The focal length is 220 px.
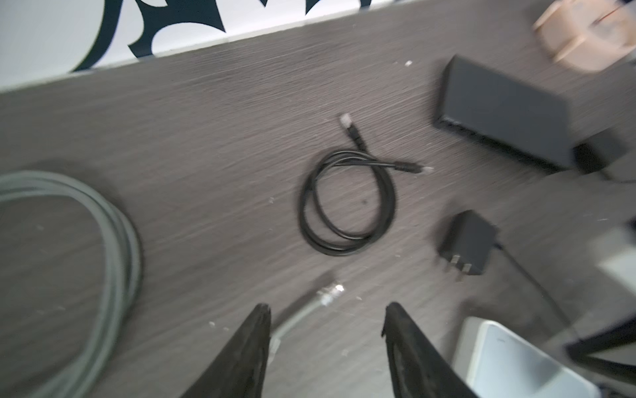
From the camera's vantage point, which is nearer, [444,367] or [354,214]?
[444,367]

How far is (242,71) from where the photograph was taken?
0.937 ft

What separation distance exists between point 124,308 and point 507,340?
322mm

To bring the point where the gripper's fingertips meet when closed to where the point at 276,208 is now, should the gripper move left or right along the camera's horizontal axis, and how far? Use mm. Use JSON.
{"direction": "left", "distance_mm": 51}

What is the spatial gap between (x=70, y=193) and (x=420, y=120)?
1.221 feet

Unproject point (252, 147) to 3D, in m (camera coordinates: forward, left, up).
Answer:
(0.251, 0.082, 0.045)

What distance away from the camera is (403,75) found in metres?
0.311

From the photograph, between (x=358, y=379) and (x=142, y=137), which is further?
(x=142, y=137)

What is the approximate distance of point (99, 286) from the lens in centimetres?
19.1

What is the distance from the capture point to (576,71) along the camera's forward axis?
0.353m

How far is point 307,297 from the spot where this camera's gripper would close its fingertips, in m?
0.121

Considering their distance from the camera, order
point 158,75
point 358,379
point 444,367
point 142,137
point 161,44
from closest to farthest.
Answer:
point 444,367
point 358,379
point 142,137
point 158,75
point 161,44

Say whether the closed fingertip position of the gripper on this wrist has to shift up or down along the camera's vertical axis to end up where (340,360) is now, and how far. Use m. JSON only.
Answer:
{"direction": "down", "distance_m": 0.087}

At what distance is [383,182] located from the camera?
0.247 m

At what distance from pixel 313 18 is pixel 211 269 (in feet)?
1.183

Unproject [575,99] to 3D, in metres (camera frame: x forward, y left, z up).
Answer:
(0.332, -0.374, 0.127)

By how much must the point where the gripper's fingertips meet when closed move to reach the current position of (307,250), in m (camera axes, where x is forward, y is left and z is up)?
(0.126, 0.017, -0.005)

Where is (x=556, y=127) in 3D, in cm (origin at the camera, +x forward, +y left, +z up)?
(27.4, -28.4, 7.1)

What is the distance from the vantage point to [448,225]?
0.245 meters

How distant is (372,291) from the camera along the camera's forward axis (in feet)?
0.701

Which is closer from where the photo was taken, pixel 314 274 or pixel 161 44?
pixel 314 274

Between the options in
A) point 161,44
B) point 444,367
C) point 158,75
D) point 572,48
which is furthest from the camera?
point 572,48

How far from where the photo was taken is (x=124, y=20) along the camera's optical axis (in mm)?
264

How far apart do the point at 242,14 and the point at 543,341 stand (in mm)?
502

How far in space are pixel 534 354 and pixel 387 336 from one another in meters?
0.197

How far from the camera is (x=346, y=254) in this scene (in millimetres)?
214

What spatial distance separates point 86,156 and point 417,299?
1.177 ft
